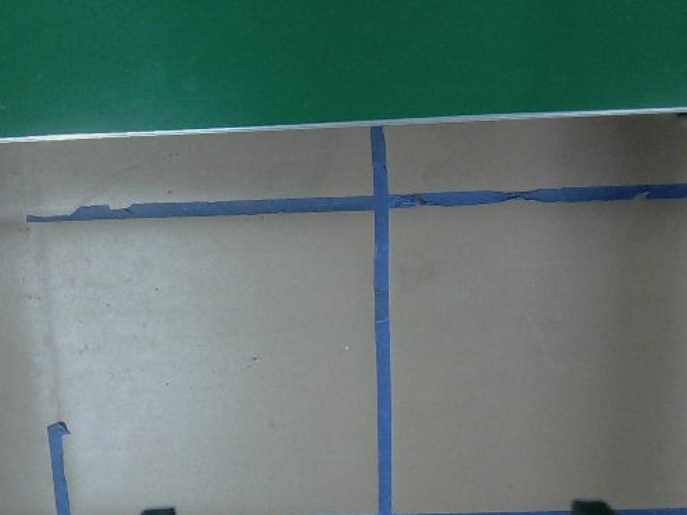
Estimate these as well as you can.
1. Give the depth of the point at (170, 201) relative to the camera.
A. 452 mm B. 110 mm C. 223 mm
A
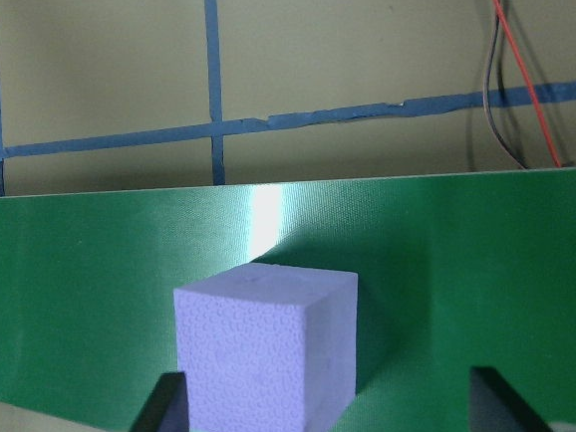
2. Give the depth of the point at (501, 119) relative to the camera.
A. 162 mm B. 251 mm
B
